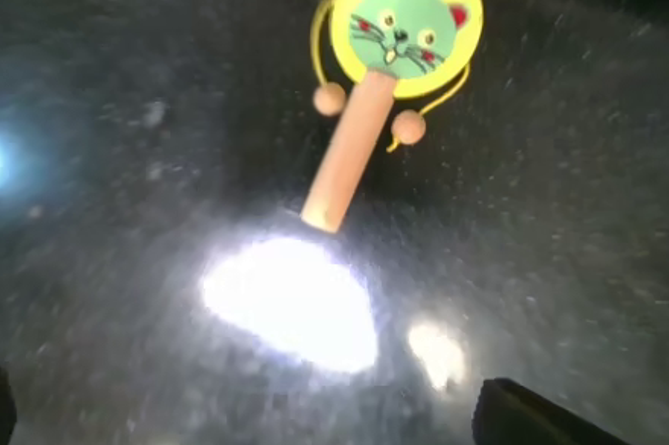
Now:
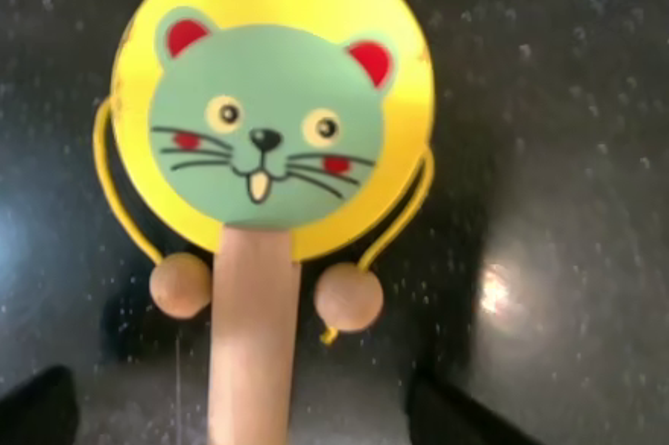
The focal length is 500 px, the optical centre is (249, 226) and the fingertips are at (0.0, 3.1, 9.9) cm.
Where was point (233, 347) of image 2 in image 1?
[352, 124]
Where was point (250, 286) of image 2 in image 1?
[370, 98]
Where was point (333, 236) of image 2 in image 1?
[414, 89]
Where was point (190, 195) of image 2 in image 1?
[357, 51]
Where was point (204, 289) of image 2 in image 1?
[341, 102]
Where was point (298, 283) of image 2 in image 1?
[390, 108]
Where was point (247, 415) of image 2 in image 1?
[347, 154]
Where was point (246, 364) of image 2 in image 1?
[355, 135]
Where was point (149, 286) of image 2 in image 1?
[312, 97]
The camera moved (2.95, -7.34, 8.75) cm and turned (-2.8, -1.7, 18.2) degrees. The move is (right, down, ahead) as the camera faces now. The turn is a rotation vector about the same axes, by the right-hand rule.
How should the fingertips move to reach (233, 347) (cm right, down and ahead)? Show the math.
Same point in image 1: (352, 124)
Lens distortion: small
Without the rotation = (352, 124) rotated by (2.8, 1.7, -18.2) degrees = (327, 68)
Shift in y = 68 - 347 = -279 px
Pixels from centre = 68 - 226 = -158 px
Depth = (focal length * move down - pixels from centre * move ahead) / shift = (500 * (-7.34) - (-158) * 8.75) / (-279) = (-3670 - (-1382.5)) / (-279) = -2287.5 / (-279) = 8.2 cm
Right of the camera = (x - centre x) * depth / focal length = (233 - 249) * 8.2 / 500 = -0.3 cm
Down from the camera = (y - centre y) * depth / focal length = (347 - 226) * 8.2 / 500 = 2.0 cm
From the fingertips = (right, down, depth) - fingertips = (-0.3, 2.0, 8.2) - (0.0, 3.1, 9.9) = (-0.3, -1.1, -1.7) cm
Would the fingertips close on that exact spot? maybe
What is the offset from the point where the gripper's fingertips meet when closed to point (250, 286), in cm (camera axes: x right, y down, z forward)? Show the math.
Same point in image 1: (370, 98)
Lens distortion: small
Without the rotation = (370, 98) rotated by (2.8, 1.7, -18.2) degrees = (336, 36)
Shift in y = 36 - 286 = -250 px
Pixels from centre = 36 - 226 = -190 px
Depth = (focal length * move down - pixels from centre * move ahead) / shift = (500 * (-7.34) - (-190) * 8.75) / (-250) = (-3670 - (-1662.5)) / (-250) = -2007.5 / (-250) = 8.0 cm
Right of the camera = (x - centre x) * depth / focal length = (250 - 249) * 8.0 / 500 = 0.0 cm
Down from the camera = (y - centre y) * depth / focal length = (286 - 226) * 8.0 / 500 = 1.0 cm
From the fingertips = (right, down, depth) - fingertips = (0.0, 1.0, 8.0) - (0.0, 3.1, 9.9) = (0.0, -2.1, -1.9) cm
Would the fingertips close on that exact spot? no
